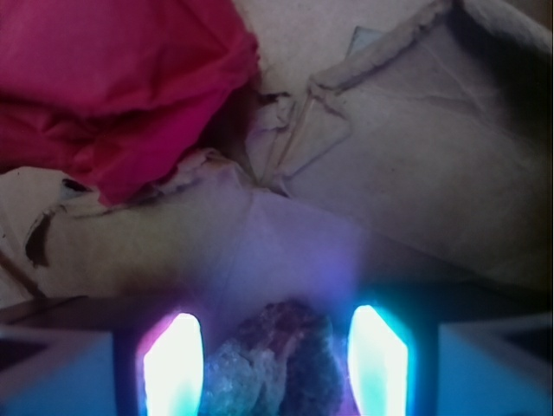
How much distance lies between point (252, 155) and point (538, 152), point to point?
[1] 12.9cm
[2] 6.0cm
[2] 6.0cm
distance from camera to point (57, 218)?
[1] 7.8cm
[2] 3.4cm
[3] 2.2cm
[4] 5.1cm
[1] 7.8cm
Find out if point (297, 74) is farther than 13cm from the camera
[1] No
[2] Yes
[1] No
